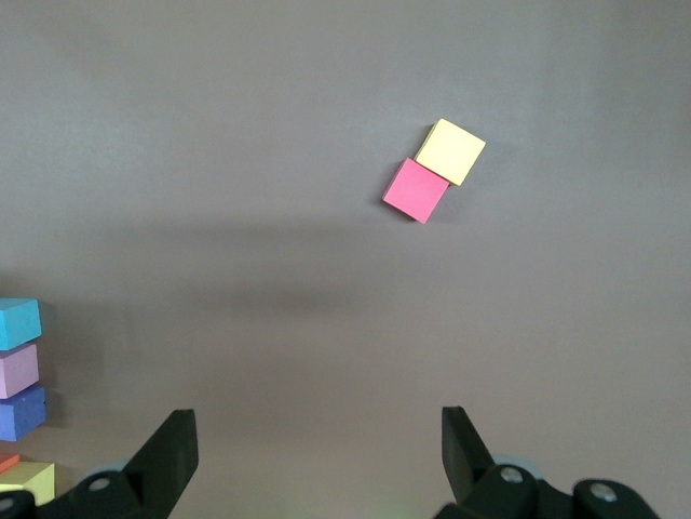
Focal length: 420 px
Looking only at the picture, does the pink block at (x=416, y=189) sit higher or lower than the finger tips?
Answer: In the picture, the pink block at (x=416, y=189) appears higher than the finger tips.
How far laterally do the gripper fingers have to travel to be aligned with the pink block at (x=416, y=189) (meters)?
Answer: Taken left-right from the claw, the pink block at (x=416, y=189) is located 0.098 meters to the right.
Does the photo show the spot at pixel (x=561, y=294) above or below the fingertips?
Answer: In the photo, the spot at pixel (x=561, y=294) is above the fingertips.
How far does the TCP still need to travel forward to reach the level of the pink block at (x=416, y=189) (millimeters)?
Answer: Ignoring sideways offset, the pink block at (x=416, y=189) is ahead of the fingertips along the gripper's pointing direction by 362 millimeters.
